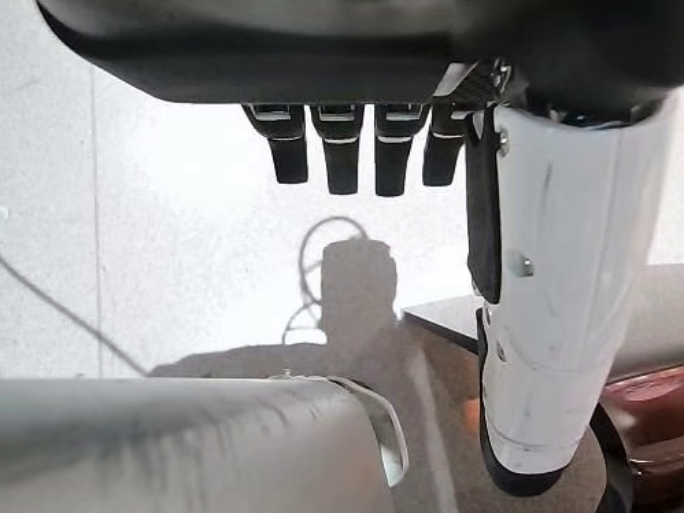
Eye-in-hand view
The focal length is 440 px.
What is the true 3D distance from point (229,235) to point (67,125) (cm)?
26 cm
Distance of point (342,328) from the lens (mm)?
521 mm
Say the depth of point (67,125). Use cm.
58 cm
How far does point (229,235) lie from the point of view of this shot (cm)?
55 cm
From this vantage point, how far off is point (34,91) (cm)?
59 cm
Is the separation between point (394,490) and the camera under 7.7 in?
No
